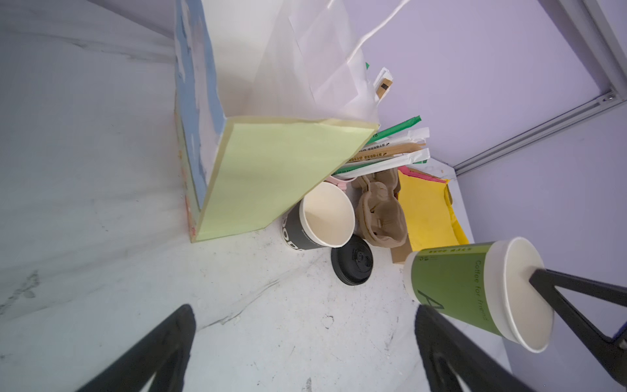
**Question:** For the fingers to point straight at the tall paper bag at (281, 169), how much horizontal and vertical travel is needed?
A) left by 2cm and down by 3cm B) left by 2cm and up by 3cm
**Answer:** B) left by 2cm and up by 3cm

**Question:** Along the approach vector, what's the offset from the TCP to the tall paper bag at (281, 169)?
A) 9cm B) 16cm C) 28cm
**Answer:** A) 9cm

